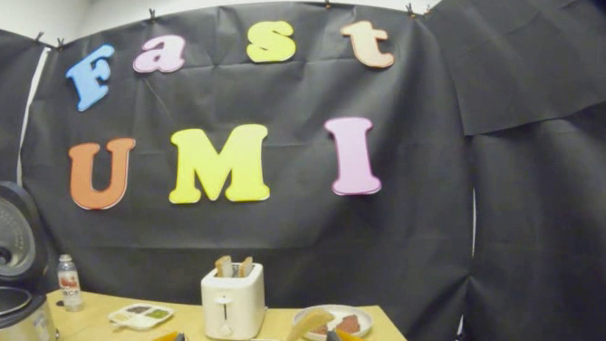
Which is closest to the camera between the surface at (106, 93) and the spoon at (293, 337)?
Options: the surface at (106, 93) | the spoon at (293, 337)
the spoon at (293, 337)
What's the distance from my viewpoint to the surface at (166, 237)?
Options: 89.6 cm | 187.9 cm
89.6 cm
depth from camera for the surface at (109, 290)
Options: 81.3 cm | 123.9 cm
81.3 cm
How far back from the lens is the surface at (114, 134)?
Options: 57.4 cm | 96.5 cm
96.5 cm
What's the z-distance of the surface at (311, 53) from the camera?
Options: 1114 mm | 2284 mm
1114 mm
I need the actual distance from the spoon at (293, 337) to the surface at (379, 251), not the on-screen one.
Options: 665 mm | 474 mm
665 mm
